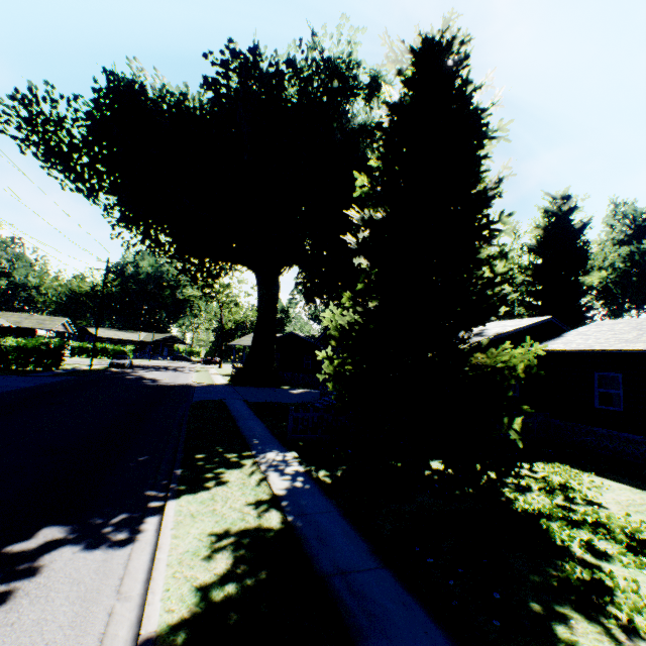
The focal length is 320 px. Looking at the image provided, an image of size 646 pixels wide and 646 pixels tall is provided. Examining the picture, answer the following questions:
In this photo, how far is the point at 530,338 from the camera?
62.5 feet

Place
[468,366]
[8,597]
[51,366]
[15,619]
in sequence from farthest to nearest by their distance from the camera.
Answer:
1. [51,366]
2. [468,366]
3. [8,597]
4. [15,619]

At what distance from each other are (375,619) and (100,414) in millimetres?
14306

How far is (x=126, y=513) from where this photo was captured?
591 centimetres

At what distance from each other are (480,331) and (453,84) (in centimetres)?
1420

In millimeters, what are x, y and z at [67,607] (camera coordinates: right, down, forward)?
(-2952, 3278, 3727)

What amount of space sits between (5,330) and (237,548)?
6175 cm

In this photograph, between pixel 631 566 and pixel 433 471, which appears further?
pixel 433 471

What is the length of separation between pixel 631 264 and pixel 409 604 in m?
57.3

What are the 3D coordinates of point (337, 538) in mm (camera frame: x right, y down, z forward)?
(247, 3633, 5445)

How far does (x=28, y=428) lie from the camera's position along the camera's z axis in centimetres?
1082

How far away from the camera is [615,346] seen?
13.4 metres

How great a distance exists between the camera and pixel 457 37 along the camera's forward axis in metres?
10.0

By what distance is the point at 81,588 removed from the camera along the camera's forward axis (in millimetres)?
4016

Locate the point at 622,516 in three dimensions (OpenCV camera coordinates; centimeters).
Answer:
(699, 451, 754)

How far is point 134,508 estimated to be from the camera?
612 centimetres

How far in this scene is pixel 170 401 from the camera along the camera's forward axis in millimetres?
18703

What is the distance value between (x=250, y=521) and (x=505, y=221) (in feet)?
29.6

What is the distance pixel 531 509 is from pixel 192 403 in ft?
53.0

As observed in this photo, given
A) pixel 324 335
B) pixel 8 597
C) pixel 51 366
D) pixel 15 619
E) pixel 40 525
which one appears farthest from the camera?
pixel 51 366

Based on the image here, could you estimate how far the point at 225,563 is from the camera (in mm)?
4543

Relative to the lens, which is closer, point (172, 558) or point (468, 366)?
point (172, 558)

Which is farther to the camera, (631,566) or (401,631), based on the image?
(631,566)
